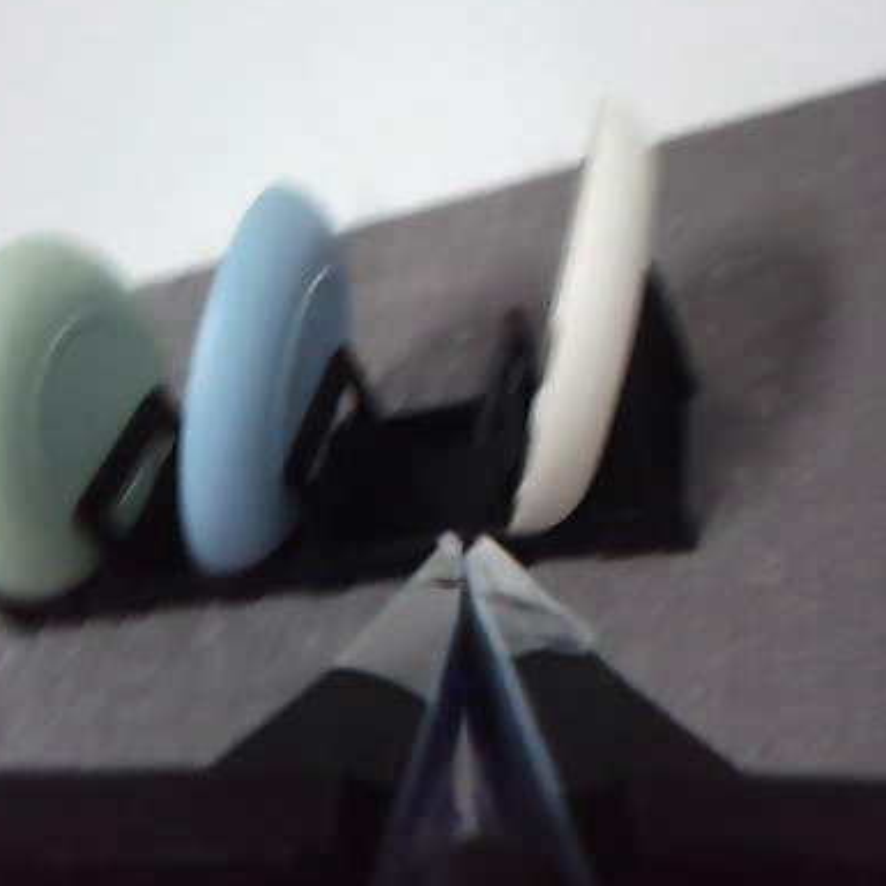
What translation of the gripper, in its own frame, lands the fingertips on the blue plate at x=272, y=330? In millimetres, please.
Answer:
left: 83 mm, then down: 73 mm, then forward: 309 mm
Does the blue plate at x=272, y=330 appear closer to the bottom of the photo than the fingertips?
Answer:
no
